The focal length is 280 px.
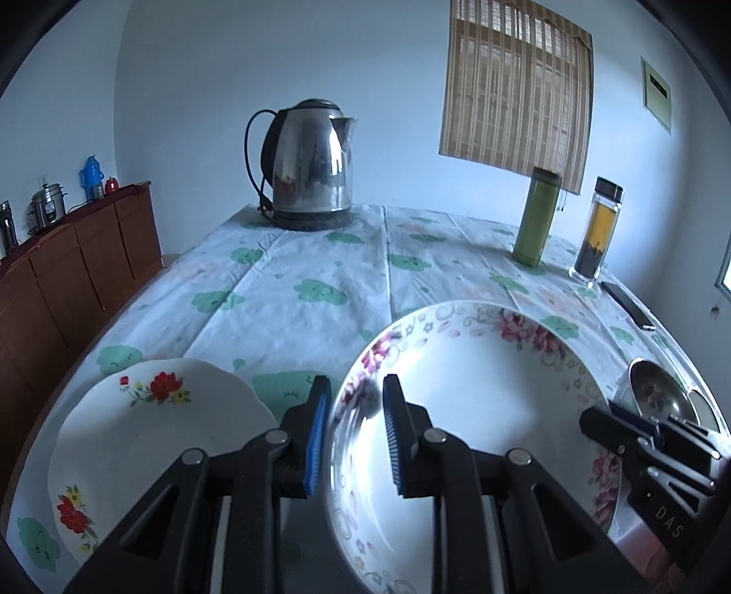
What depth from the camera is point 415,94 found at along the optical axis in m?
1.270

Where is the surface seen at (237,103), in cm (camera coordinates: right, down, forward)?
(-77.0, -134.7, 130.5)

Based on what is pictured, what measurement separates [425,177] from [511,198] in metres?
0.634

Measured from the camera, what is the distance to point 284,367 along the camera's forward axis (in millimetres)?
221

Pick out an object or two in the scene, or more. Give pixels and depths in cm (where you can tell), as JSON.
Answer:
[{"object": "steel bowl", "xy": [658, 392]}, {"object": "green flask", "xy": [537, 217], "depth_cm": 40.9}, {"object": "wooden sideboard", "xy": [68, 273]}, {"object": "glass tea bottle", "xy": [596, 233]}, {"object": "steel kettle", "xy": [313, 165], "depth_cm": 44.5}]

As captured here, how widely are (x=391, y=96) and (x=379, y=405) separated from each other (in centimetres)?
177.7

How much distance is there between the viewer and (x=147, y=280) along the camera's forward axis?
5.893 feet

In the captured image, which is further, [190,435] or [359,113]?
[359,113]

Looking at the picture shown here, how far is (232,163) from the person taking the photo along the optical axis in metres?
1.552

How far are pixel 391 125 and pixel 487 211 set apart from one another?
852 mm

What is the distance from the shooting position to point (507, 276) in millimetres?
397

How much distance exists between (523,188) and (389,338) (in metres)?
1.999

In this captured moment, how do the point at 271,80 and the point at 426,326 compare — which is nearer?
the point at 426,326

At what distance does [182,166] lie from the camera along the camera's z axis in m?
1.537

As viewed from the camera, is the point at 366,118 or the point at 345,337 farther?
the point at 366,118

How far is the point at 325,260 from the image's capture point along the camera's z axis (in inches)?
15.19

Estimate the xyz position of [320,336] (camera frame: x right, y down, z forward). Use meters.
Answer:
(-0.034, 0.022, 0.257)

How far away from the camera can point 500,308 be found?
0.156 meters
